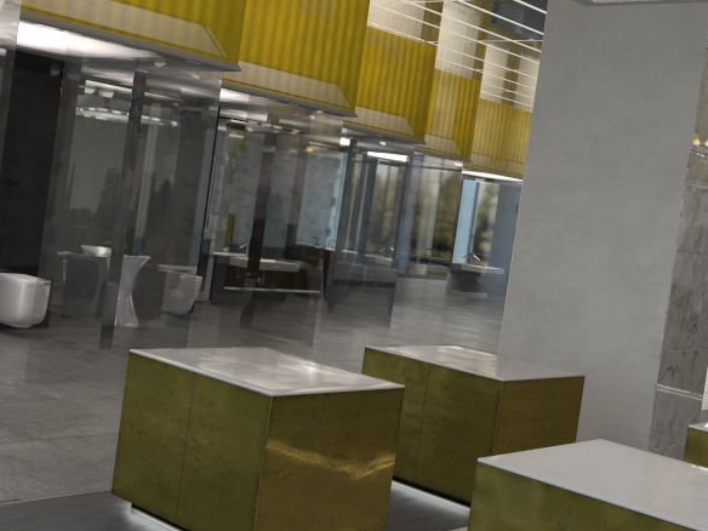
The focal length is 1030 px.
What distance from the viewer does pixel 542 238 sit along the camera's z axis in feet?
40.5

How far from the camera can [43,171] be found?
14.3m

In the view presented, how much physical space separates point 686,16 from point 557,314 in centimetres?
327

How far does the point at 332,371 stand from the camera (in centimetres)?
798

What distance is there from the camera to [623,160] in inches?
469

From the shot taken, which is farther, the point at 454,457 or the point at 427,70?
the point at 427,70

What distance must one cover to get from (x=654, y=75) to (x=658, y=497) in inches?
271

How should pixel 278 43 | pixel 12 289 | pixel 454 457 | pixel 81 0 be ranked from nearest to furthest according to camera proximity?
pixel 454 457 < pixel 81 0 < pixel 12 289 < pixel 278 43

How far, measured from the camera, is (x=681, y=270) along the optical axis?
11.8 metres

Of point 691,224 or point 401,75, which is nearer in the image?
point 691,224

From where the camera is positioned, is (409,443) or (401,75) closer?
(409,443)

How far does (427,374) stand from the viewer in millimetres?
9509

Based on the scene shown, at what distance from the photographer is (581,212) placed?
477 inches

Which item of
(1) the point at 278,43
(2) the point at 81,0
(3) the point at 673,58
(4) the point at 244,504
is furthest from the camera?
(1) the point at 278,43

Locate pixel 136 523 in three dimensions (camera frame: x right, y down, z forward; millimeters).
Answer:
(-1487, 1800, 7193)

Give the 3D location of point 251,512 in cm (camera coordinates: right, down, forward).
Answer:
(-65, 155, 671)

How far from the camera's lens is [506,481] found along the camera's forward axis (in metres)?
5.83

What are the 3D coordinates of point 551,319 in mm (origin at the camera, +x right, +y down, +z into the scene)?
(1981, 556, 12274)

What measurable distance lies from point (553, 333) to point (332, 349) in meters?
6.16

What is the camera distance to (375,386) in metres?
7.65

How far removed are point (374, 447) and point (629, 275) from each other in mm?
5020

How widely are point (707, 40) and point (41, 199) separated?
827 centimetres

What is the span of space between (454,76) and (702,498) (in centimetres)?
2126
